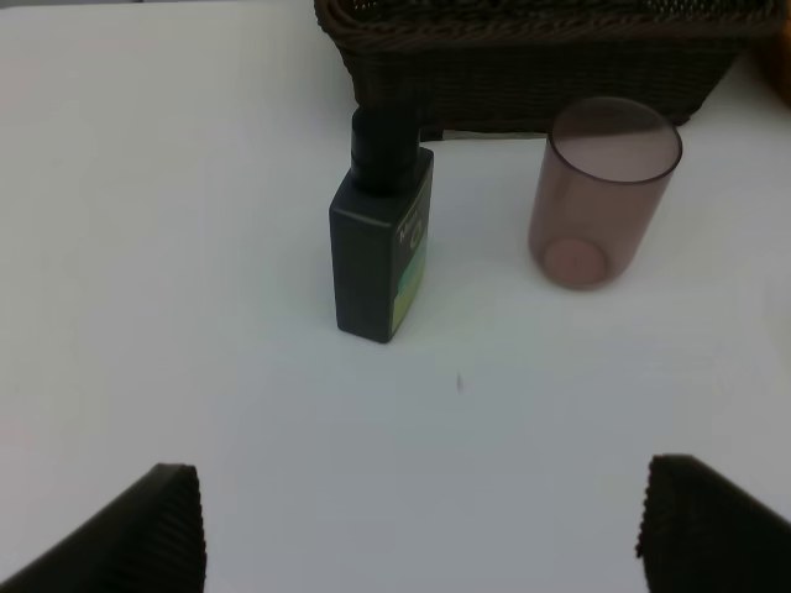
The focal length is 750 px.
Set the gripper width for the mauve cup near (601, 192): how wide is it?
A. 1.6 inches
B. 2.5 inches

B

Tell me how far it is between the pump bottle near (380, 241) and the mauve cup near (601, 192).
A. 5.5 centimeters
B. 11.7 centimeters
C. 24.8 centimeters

B

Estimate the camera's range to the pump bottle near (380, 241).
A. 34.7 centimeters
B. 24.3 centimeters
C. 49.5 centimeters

A

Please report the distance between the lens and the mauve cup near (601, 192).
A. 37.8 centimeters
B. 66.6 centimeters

A

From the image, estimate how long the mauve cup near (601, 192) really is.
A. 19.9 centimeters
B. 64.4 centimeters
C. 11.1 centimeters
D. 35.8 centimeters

C

